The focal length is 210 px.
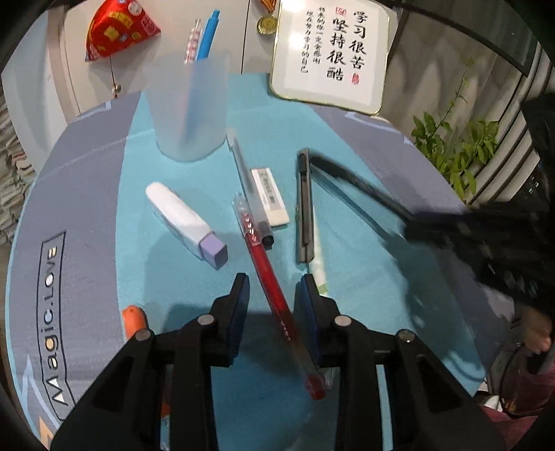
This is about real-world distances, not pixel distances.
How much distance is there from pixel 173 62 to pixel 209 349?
0.218 m

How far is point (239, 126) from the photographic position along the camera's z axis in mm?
224

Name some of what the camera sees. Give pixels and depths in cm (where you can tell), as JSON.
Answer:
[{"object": "eraser", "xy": [269, 197], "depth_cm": 15.6}, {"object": "red pen", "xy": [274, 295], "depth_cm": 12.0}, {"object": "blue pen", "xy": [207, 35]}, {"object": "clear pen", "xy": [248, 187]}, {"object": "frosted cup", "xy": [189, 111], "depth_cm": 14.5}, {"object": "grey pen", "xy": [304, 208], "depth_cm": 15.2}]

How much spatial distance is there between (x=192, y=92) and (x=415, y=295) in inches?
9.29

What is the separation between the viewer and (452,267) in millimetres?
155

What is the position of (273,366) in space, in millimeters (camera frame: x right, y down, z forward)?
(-3, 78, 100)

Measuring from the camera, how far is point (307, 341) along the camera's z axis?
0.362 ft

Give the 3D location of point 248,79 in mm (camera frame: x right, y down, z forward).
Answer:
(-57, -273, 326)

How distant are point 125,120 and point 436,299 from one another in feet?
1.376

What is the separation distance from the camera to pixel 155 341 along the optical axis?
0.064 m

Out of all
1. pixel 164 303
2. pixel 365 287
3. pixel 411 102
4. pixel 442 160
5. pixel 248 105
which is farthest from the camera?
pixel 411 102

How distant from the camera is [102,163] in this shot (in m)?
0.167

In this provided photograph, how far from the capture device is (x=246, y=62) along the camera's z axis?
0.475m

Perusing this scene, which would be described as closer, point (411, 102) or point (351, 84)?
point (351, 84)

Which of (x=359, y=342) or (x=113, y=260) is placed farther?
(x=113, y=260)

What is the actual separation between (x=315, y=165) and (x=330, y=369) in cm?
16.1

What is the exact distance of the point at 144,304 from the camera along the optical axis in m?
0.107

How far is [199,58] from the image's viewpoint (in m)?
0.140
